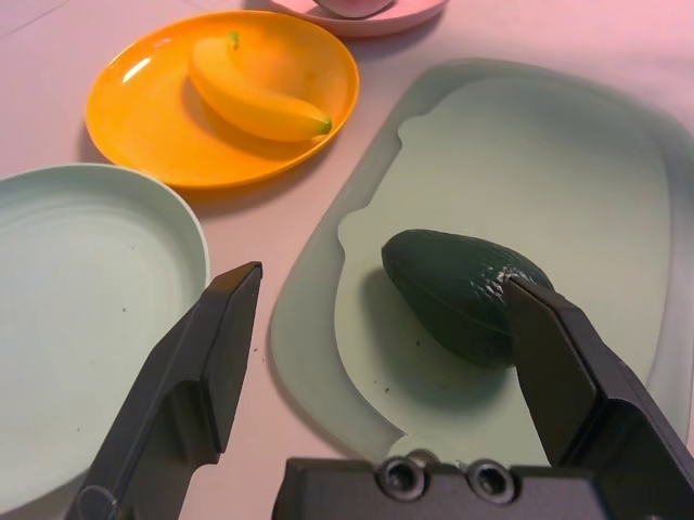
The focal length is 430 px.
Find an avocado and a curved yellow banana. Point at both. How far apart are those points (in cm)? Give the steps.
Avocado: at (449, 276), depth ≈ 18.8 cm
Curved yellow banana: at (268, 114), depth ≈ 29.5 cm
Difference in the image plane ≈ 14.7 cm
Depth difference = 29.5 - 18.8 = 10.7 cm
Straight-line distance = √(difference in the image plane² + depth difference²) = √(14.7² + 10.7²) = 18.2 cm
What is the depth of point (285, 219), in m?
0.280
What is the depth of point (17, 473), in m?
0.190
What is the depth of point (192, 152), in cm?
31.3
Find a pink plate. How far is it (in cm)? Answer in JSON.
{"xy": [370, 26], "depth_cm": 36.4}
